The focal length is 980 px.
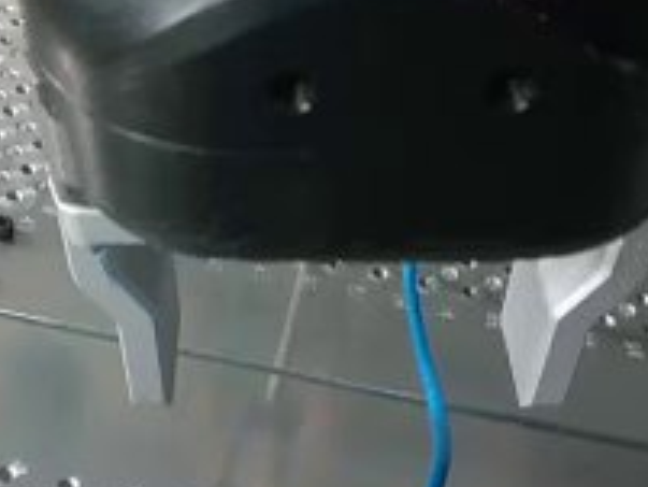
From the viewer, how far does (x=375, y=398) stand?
1.215 feet

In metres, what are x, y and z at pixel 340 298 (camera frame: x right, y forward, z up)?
(0.007, 0.410, -0.023)

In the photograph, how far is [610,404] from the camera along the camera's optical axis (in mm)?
394

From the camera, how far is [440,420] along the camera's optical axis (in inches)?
14.30

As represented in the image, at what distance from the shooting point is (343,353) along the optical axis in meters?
0.39

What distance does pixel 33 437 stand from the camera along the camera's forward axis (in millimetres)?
319

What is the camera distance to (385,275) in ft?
1.40

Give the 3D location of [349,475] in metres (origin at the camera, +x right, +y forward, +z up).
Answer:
(0.009, 0.337, -0.081)

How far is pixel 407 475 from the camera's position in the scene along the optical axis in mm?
343

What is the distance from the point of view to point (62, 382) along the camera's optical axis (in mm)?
341

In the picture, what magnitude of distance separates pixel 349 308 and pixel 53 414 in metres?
0.13

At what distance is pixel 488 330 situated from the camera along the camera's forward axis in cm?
41.4

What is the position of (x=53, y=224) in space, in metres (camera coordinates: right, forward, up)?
(-0.113, 0.406, 0.008)
